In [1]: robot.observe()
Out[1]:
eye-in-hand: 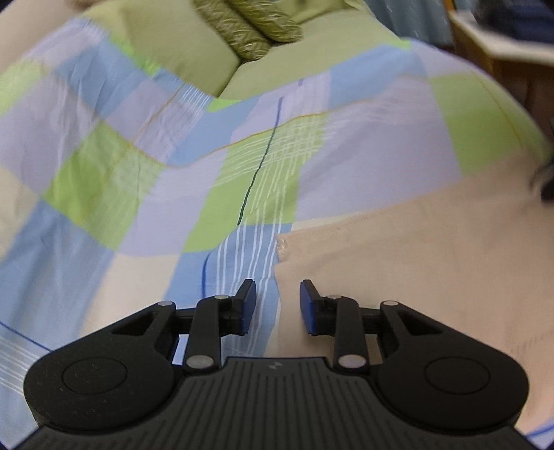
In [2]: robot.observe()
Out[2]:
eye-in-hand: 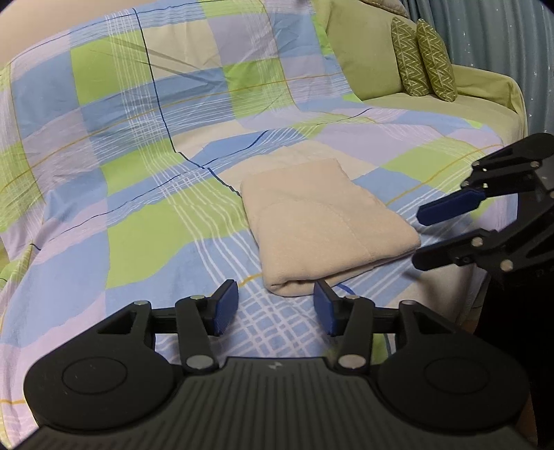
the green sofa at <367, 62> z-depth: 762 millimetres
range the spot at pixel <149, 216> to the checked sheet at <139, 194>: 101 millimetres
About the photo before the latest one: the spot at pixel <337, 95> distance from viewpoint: 285 millimetres
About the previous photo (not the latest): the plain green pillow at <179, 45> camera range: 508 millimetres
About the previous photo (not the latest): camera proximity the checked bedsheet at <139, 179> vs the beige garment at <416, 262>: the beige garment
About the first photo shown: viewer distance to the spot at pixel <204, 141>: 386 millimetres
